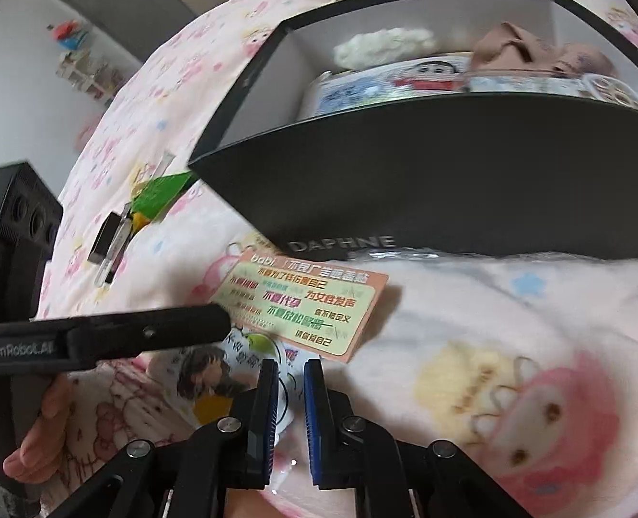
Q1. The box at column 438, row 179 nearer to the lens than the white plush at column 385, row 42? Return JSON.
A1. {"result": true}

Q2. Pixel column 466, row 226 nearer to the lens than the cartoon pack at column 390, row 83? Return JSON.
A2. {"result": true}

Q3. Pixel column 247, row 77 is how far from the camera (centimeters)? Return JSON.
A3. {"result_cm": 18.8}

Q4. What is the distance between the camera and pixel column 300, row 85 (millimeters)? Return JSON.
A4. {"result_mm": 255}

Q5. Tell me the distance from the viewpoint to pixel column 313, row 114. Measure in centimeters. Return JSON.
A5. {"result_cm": 22.6}

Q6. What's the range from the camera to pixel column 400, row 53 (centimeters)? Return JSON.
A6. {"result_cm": 21.2}

